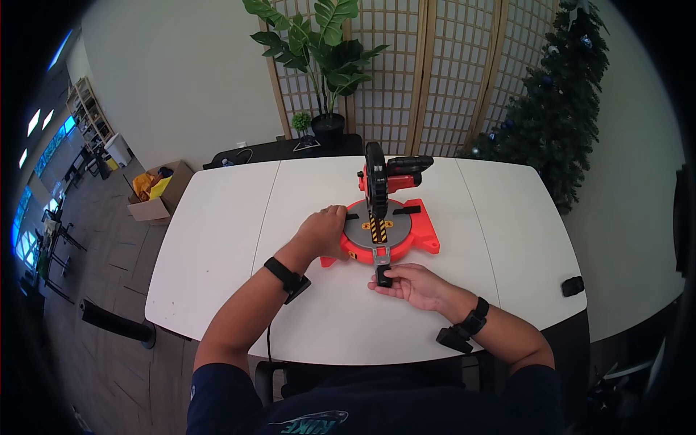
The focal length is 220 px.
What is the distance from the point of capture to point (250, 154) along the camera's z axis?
1209 mm

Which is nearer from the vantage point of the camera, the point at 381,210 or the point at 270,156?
the point at 381,210

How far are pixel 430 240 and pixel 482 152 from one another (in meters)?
0.94

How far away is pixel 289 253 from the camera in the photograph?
0.36m

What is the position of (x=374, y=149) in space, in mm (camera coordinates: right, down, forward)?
(35, -119, 356)

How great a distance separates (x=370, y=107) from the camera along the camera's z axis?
1151mm

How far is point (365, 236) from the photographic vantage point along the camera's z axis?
1.523ft

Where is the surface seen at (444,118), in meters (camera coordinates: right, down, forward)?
(0.559, -0.622, 1.167)

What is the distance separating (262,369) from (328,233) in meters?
0.37

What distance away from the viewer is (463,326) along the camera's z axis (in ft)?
1.05

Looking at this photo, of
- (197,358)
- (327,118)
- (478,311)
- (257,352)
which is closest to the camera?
(197,358)

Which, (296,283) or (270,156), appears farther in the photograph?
(270,156)

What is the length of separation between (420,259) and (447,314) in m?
0.17

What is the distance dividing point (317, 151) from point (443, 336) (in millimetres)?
1045

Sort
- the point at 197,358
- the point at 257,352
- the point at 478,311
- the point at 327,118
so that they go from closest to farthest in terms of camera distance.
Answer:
the point at 197,358
the point at 478,311
the point at 257,352
the point at 327,118

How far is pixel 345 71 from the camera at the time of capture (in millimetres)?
791

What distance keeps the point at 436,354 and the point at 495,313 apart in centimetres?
14.6

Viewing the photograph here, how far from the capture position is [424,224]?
0.48 m

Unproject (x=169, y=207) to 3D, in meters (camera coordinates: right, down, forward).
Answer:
(-1.393, -0.104, 1.260)

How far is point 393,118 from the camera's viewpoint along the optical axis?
1191 mm

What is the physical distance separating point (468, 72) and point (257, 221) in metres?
1.27

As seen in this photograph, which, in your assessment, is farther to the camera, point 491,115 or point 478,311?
point 491,115

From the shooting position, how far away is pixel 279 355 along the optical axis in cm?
38.2
